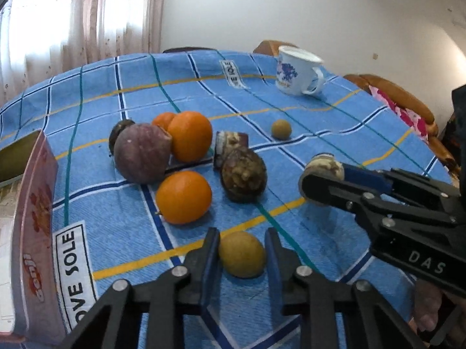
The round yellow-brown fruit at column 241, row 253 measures 24mm across.
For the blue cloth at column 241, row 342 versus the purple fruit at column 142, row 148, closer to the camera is the blue cloth.
